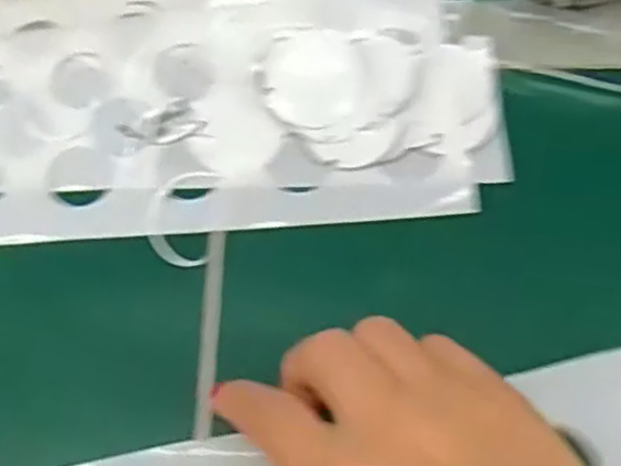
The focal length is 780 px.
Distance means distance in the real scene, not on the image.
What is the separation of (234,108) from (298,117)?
0.091 ft

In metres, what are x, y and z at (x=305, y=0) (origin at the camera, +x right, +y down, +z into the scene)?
(-0.003, -0.107, 0.354)

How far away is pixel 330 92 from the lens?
0.34m

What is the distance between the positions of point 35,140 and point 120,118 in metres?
0.04

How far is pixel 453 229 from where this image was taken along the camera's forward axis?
1.194 ft

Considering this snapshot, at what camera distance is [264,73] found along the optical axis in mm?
336

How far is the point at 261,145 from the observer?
33.1 centimetres

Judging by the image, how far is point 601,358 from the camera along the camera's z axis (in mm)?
295

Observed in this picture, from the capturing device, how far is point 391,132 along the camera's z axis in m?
0.33

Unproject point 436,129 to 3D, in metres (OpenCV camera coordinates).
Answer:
(0.053, -0.044, 0.332)

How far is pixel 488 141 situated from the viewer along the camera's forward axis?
33.2 centimetres

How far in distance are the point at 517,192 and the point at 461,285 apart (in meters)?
0.05

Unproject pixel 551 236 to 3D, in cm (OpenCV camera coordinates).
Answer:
(11.0, 0.1, 36.8)

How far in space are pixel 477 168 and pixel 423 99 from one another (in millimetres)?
37

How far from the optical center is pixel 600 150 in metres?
0.36

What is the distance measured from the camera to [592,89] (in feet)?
1.17

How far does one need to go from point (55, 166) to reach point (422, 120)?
157mm

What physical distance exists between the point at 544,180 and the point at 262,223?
0.14 metres
